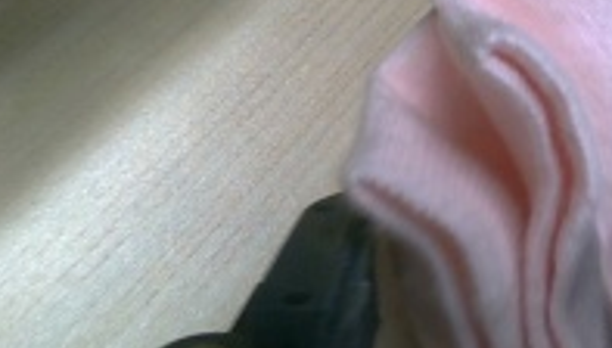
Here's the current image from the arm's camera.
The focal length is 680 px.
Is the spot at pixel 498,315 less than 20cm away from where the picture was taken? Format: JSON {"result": true}
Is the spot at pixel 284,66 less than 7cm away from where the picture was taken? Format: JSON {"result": false}
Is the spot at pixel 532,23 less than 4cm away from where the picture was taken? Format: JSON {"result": false}
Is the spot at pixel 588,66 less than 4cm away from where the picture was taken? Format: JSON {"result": false}
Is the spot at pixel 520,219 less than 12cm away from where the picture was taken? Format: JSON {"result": true}
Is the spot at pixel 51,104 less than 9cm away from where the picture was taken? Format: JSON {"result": false}
